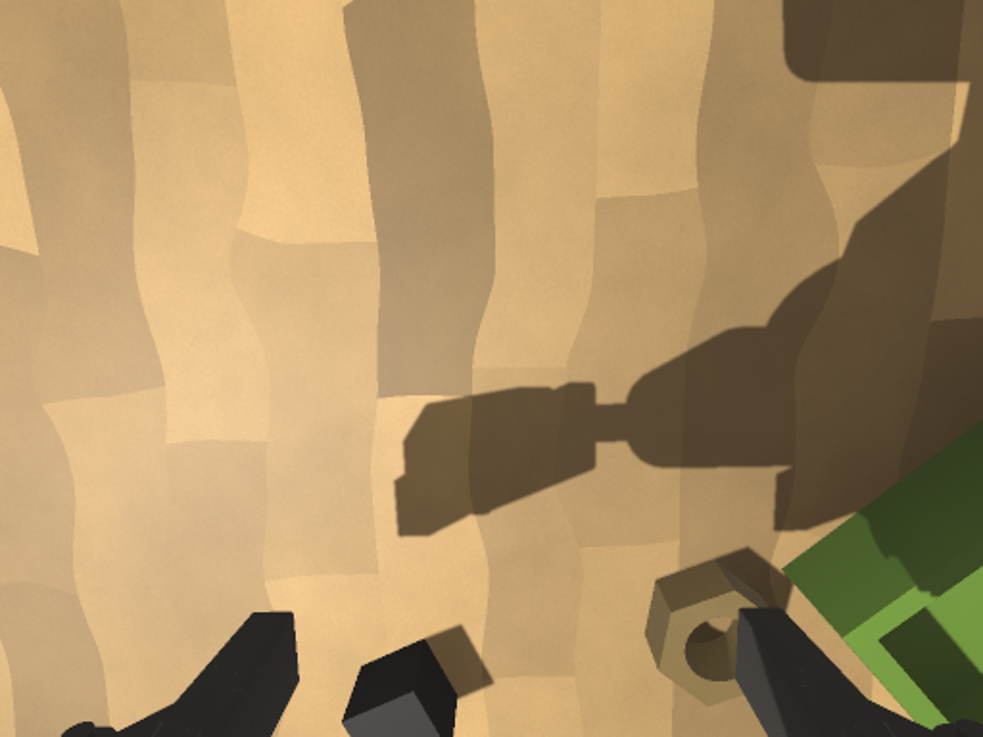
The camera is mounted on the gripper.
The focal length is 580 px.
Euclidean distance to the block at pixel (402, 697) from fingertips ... 2.1 in
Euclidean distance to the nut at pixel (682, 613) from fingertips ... 2.3 in
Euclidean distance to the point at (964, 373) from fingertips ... 5.8 in
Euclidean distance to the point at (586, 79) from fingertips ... 5.5 in
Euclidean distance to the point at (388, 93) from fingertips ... 5.5 in
